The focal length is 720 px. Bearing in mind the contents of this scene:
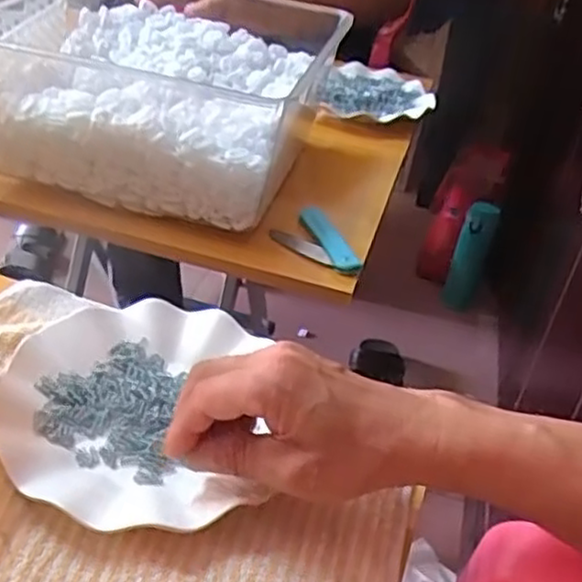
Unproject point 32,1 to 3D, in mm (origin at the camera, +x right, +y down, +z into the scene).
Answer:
(-307, -344, 842)

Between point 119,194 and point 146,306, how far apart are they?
6.73 inches

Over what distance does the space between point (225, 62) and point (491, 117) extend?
38.95 inches

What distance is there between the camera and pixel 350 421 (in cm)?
34.9

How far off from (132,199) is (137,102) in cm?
8.6

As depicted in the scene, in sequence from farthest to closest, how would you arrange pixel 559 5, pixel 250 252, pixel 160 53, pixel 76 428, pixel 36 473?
pixel 559 5, pixel 160 53, pixel 250 252, pixel 76 428, pixel 36 473

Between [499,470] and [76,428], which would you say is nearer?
[499,470]

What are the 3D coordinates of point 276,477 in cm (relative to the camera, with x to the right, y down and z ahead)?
(-0.7, 9.3, 35.7)

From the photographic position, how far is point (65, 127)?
0.604 metres

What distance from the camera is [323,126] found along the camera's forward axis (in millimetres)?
866

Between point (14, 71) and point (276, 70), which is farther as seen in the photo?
point (276, 70)

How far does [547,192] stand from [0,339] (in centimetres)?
117.2

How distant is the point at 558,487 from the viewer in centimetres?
36.6

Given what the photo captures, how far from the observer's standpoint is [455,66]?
149.8 centimetres

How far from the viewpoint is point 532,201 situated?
1.424 metres

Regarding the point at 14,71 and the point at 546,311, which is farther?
the point at 546,311

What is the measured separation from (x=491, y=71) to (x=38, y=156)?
3.720ft

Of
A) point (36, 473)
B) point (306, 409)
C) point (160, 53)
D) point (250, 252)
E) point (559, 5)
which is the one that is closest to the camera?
point (306, 409)

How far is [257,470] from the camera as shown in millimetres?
364

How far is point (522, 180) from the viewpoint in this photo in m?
1.401

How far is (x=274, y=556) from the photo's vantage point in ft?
1.248

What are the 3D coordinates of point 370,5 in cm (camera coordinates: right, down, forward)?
(13.3, -48.4, 124.2)

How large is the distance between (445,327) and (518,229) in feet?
0.781
